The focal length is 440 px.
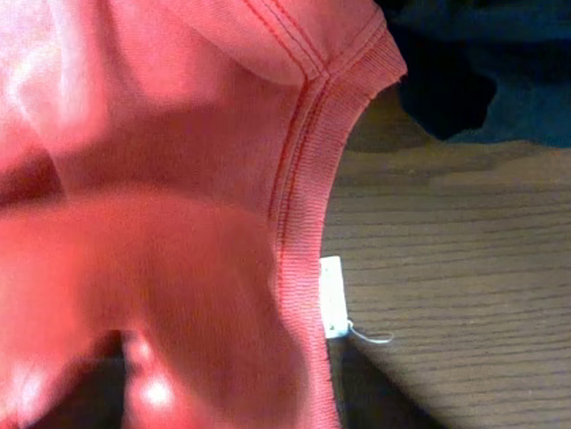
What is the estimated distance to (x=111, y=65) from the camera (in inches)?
5.99

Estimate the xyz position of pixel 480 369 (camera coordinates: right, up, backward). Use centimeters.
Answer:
(8.0, -6.4, -19.4)

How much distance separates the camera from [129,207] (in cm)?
15.5

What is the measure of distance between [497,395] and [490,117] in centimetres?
12.1

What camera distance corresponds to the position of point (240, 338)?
6.19 inches

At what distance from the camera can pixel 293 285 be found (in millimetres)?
173

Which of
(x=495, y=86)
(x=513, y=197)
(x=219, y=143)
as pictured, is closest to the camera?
(x=495, y=86)

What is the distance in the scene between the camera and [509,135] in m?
0.15

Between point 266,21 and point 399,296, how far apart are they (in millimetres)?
117

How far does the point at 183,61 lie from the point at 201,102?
0.052 feet

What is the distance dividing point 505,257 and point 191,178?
0.430ft

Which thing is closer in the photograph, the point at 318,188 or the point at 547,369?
the point at 318,188

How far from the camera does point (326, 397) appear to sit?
0.18 metres

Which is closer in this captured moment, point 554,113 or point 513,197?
point 554,113

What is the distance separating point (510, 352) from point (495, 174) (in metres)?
0.07

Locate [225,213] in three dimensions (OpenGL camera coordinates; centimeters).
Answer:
(-2.3, 0.0, -16.8)

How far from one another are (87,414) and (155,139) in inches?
4.36

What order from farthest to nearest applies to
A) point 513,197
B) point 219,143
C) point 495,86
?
point 513,197 > point 219,143 > point 495,86

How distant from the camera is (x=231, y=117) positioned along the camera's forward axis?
6.44 inches

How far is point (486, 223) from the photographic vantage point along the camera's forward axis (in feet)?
0.62

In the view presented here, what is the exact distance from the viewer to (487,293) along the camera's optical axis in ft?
0.63

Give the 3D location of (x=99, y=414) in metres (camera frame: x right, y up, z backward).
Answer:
(-0.033, -0.035, -0.074)

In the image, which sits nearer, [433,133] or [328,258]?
[433,133]
